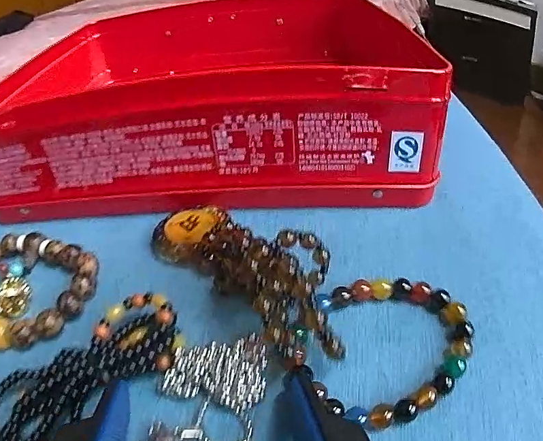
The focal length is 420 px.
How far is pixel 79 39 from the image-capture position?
312 mm

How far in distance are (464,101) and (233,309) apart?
1.815 metres

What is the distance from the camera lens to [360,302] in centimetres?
14.9

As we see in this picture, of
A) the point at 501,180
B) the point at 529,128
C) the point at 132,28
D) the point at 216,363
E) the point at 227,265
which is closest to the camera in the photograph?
the point at 216,363

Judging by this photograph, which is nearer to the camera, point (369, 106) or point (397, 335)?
point (397, 335)

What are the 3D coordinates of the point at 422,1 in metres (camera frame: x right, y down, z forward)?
(0.764, -1.079, 1.757)

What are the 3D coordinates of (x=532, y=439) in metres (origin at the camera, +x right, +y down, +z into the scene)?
(0.087, 0.064, 0.101)

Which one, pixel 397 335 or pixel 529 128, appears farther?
pixel 529 128

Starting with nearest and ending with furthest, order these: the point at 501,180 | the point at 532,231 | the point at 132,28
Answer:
the point at 532,231 < the point at 501,180 < the point at 132,28

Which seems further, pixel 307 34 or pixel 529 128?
pixel 529 128

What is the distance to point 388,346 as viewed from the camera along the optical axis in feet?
0.439

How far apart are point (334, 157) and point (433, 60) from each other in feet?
0.230

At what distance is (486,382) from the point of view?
0.119 m

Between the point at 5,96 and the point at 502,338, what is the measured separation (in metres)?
0.288

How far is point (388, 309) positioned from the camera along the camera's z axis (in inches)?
5.77

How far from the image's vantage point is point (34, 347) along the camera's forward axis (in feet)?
0.446

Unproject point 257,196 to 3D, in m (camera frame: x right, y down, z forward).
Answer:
(-0.006, -0.011, 0.190)

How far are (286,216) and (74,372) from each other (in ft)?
0.370

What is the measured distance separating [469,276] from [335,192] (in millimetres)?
70

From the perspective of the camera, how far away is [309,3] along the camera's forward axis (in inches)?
13.04

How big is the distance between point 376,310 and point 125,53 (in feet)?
1.088

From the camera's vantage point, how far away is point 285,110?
0.165 metres

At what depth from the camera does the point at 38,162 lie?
0.583ft
